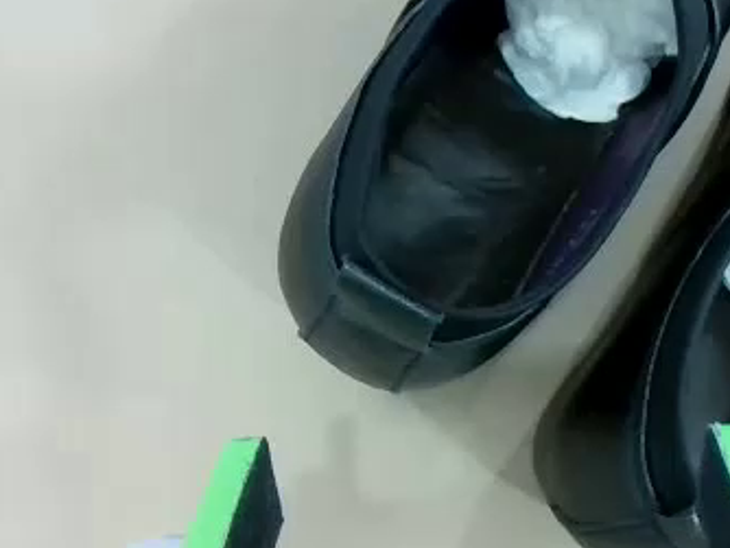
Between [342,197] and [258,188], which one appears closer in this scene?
[342,197]

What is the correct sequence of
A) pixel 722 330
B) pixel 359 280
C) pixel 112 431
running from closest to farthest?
1. pixel 359 280
2. pixel 722 330
3. pixel 112 431

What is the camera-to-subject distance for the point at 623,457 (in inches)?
7.09

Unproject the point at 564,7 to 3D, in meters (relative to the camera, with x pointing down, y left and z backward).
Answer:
(-0.079, -0.058, -0.221)

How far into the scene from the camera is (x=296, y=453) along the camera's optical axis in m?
0.254

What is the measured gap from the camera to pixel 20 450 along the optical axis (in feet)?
0.825

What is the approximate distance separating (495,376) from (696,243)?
88mm

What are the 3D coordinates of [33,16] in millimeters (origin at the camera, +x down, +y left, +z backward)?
(-91, 124, -264)

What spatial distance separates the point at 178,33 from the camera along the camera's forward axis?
26.5 centimetres

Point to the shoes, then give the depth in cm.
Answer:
(433, 175), 23.2 cm

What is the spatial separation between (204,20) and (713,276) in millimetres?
189

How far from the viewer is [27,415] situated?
25.3cm

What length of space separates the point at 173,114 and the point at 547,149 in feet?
0.412

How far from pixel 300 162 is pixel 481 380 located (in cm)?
9.4

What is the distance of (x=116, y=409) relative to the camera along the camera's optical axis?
0.254 meters

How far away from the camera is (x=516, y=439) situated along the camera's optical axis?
25.6 cm

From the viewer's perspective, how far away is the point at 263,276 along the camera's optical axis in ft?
0.849

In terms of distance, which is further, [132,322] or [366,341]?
[132,322]
